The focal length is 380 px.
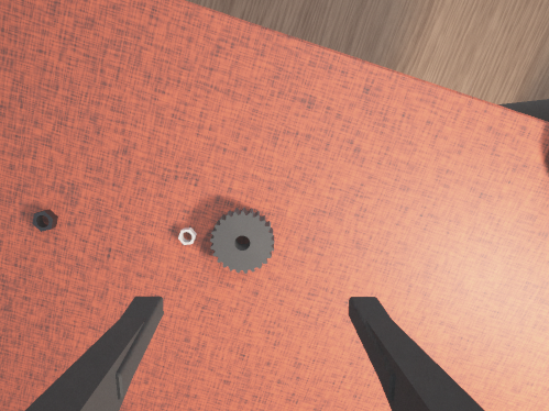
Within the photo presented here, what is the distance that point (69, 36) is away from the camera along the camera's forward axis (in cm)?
29.0

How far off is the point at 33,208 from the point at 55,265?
5.3cm

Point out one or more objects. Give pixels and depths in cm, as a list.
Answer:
- nut (186, 241): 31.9 cm
- gear (239, 251): 30.7 cm

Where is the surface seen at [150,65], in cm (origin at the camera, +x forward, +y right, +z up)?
(29.5, -9.6, 10.8)

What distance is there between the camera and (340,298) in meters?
0.336

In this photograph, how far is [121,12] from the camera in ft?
0.944

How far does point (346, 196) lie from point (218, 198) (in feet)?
0.344

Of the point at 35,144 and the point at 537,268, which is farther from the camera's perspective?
the point at 537,268

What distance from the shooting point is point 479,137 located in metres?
0.311

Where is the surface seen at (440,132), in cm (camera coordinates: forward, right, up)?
(31.0, 13.0, 5.7)

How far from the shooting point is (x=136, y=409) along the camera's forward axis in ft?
1.162

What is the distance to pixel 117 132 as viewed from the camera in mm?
305

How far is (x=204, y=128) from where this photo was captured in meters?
0.305

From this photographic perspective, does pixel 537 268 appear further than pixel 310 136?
Yes

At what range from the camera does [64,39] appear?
11.43 inches

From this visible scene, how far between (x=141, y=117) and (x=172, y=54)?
54mm

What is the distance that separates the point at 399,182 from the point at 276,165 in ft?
0.331
